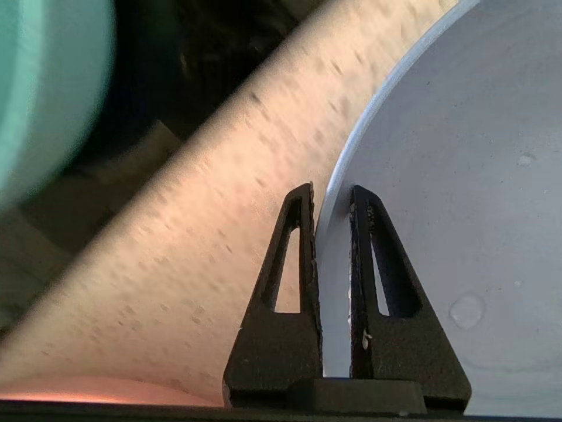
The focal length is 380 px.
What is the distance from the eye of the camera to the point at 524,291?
0.160 metres

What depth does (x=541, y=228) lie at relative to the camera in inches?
6.10

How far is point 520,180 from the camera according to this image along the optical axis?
14.9 centimetres

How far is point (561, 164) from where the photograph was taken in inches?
5.82

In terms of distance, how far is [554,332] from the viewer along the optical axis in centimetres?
16.8

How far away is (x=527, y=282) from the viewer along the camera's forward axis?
0.523 feet

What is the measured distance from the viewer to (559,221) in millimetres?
156

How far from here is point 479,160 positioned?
141 mm

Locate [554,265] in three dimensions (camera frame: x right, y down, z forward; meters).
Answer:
(0.118, 0.024, 0.159)

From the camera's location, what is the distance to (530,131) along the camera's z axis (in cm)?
14.2
